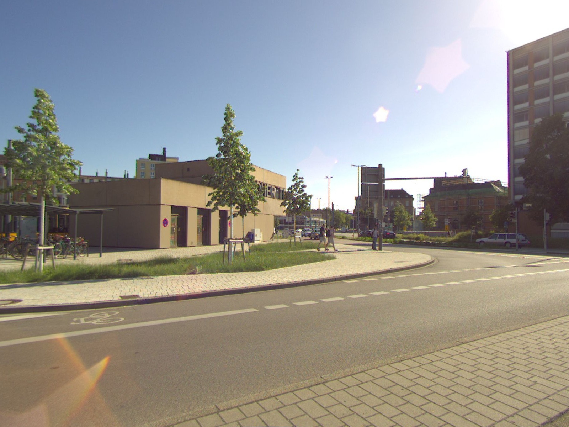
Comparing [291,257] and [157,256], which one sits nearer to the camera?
[291,257]

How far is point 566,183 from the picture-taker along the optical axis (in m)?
42.6

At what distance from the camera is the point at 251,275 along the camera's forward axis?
10235 millimetres

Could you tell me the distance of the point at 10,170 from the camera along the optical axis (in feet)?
36.2

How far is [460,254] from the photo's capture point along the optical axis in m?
19.3

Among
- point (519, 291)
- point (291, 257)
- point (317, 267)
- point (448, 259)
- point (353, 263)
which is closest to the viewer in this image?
point (519, 291)

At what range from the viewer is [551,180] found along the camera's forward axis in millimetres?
44358

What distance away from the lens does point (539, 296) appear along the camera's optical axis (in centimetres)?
733

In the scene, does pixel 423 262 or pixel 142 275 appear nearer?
pixel 142 275

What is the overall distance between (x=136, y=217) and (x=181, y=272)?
46.5ft

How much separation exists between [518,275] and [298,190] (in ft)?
56.2

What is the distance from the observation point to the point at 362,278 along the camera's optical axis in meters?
10.1

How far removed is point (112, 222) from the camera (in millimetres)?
24405

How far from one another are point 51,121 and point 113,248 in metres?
11.5

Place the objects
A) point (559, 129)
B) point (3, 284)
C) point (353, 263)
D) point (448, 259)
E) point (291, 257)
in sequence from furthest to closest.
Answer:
point (559, 129)
point (448, 259)
point (291, 257)
point (353, 263)
point (3, 284)

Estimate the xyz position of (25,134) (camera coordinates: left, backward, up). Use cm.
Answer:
(819, -1078, 239)

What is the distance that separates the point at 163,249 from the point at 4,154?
37.3 ft

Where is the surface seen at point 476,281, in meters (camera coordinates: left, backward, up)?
(-4.95, -9.27, -1.70)

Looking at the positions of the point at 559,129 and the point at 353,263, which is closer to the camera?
the point at 353,263

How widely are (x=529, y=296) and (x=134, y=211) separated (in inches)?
883

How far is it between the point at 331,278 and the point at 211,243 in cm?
1800

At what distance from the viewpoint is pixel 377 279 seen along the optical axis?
31.9 ft

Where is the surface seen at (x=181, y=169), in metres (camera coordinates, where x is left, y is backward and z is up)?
(9.99, -33.52, 4.12)
